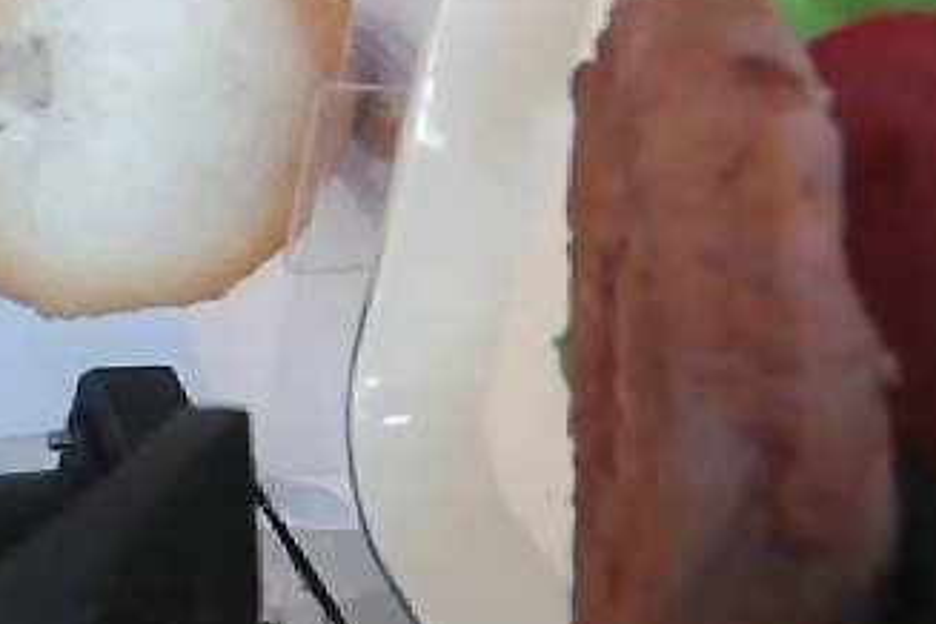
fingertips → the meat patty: 31 millimeters
